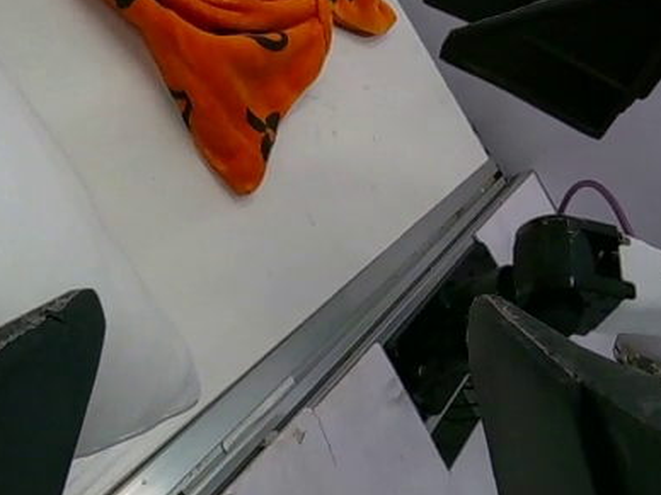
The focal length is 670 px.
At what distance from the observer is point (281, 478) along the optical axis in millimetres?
406

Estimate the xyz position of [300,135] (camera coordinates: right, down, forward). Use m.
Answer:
(-0.023, -0.091, 0.534)

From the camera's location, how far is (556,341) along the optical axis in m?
0.11

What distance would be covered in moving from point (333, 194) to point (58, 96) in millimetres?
229

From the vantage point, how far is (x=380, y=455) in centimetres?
47.7

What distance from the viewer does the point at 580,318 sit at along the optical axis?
0.49m

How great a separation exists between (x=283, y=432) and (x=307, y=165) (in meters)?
0.21

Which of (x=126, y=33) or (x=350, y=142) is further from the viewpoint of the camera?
(x=350, y=142)

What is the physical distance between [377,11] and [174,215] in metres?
0.34

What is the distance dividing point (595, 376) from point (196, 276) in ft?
1.13

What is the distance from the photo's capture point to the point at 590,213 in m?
0.79

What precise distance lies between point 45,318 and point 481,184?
659 millimetres

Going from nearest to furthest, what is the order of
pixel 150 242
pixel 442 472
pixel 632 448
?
pixel 632 448 → pixel 150 242 → pixel 442 472

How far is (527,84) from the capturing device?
0.972 ft

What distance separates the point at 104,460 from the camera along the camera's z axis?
33.8 centimetres

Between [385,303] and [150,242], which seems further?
[385,303]

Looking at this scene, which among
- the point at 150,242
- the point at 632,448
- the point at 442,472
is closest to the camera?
the point at 632,448

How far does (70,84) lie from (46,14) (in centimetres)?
4.8

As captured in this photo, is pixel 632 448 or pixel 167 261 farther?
pixel 167 261

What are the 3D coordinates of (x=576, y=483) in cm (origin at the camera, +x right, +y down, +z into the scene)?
(3.3, 3.2, 9.1)

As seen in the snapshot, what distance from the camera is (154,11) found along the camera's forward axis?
0.42m

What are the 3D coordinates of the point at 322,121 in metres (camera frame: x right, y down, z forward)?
(-0.005, -0.107, 0.560)

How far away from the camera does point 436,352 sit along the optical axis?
1.807 ft
